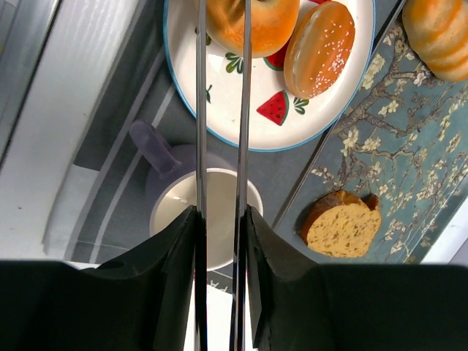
Left or right: which direction should I push the round bun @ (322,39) to widen its gap from the photo's centre line?

right

Suppose a toy car drives from the round bun straight to the photo's right side. Does it have to cross the middle of the photo?

no

